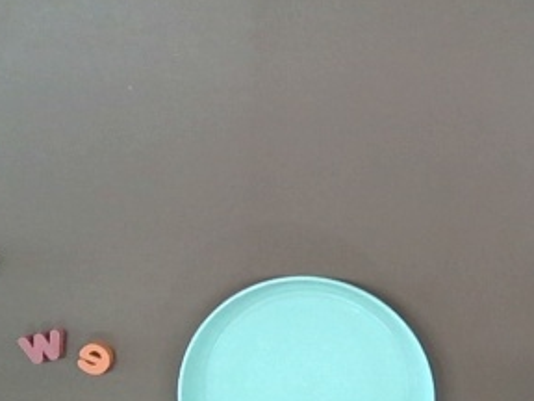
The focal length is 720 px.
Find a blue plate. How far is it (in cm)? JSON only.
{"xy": [306, 396], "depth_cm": 56.9}
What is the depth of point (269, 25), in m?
0.53
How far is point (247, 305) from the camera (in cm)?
55.5
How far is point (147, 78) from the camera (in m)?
0.54
